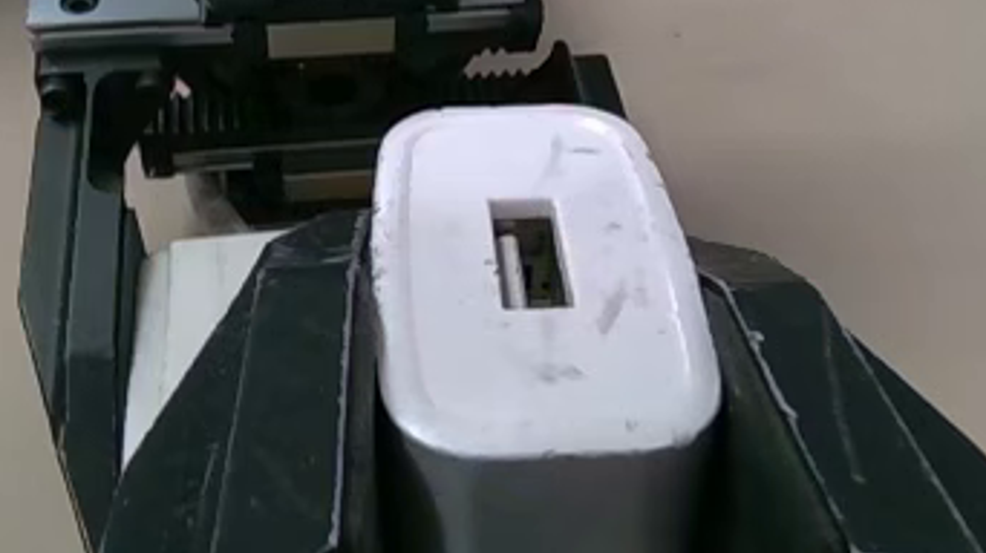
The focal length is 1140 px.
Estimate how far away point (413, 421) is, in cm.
7.0
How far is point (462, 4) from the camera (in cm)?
17.0
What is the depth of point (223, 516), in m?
0.060
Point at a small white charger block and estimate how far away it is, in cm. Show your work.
Position in the image: (546, 364)
Endpoints: (392, 459), (703, 446)
Apparent size = sqrt((703 - 392)^2 + (459 - 446)^2) = 311 px
Real size ≈ 1.9 cm
Depth = focal length * real size / apparent size = 1140 * 1.9 / 311 = 7.0 cm
